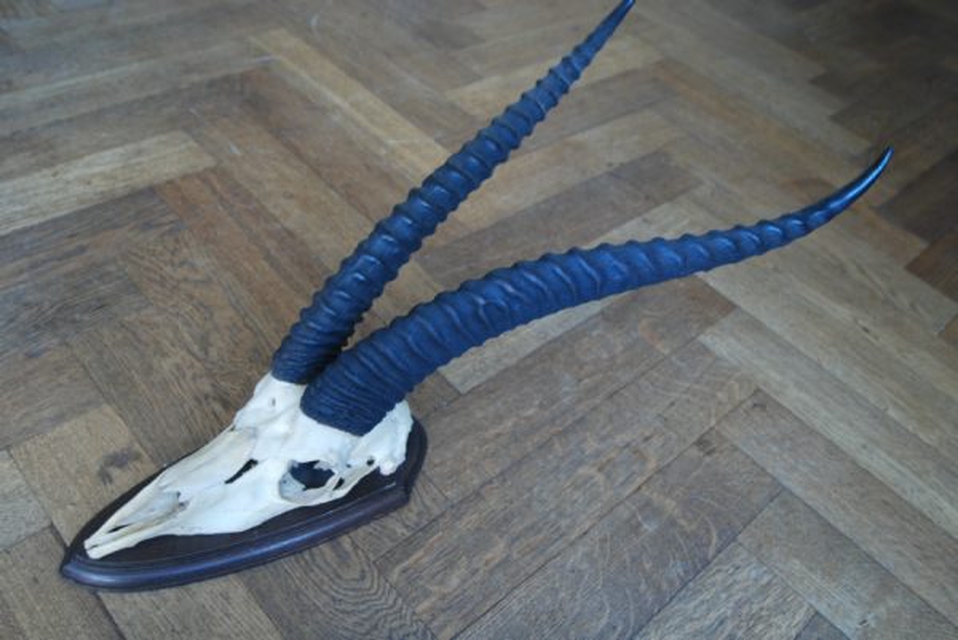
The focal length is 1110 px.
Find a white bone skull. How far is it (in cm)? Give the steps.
Pixel: (253, 471)
Edges: (83, 545), (409, 414)
Span in pixels = sqrt((409 - 83)^2 + (545 - 414)^2) = 351 px
True span ≈ 27.5 cm
Distance = focal length * true span / span in pixels = 1110 * 27.5 / 351 = 87.0 cm
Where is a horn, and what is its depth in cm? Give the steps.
Pixel: (535, 297)
Edges: (300, 402), (890, 158)
Span in pixels = sqrt((890 - 300)^2 + (402 - 158)^2) = 638 px
True span ≈ 43.1 cm
Distance = focal length * true span / span in pixels = 1110 * 43.1 / 638 = 75.0 cm
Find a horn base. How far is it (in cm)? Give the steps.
Pixel: (240, 545)
Edges: (67, 576), (412, 484)
Span in pixels = sqrt((412 - 67)^2 + (576 - 484)^2) = 357 px
True span ≈ 28.6 cm
Distance = focal length * true span / span in pixels = 1110 * 28.6 / 357 = 88.9 cm
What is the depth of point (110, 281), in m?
1.10
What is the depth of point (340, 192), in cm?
124.6
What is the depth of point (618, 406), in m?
1.08
